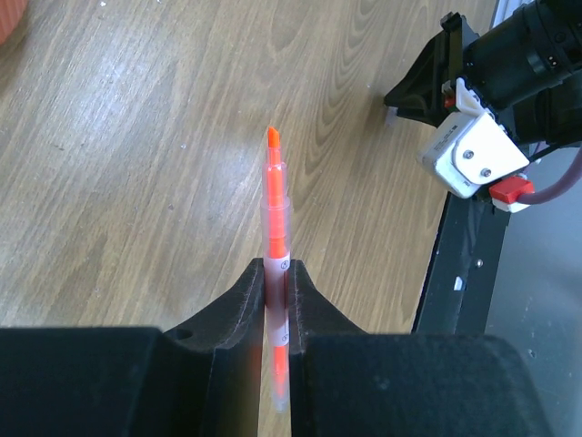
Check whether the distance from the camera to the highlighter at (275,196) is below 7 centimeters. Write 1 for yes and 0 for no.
0
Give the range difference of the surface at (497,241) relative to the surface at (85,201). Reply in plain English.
The offset in depth of the surface at (497,241) relative to the surface at (85,201) is 24.8 centimeters.
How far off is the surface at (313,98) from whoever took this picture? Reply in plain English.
The range from the camera to the surface at (313,98) is 32.2 centimeters.
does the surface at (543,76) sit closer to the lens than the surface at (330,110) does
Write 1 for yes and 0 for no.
1
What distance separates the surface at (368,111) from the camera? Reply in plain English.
The depth at the surface at (368,111) is 35.8 centimeters.
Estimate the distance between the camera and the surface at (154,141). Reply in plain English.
From the viewpoint of this photo, the surface at (154,141) is 25.0 centimeters away.
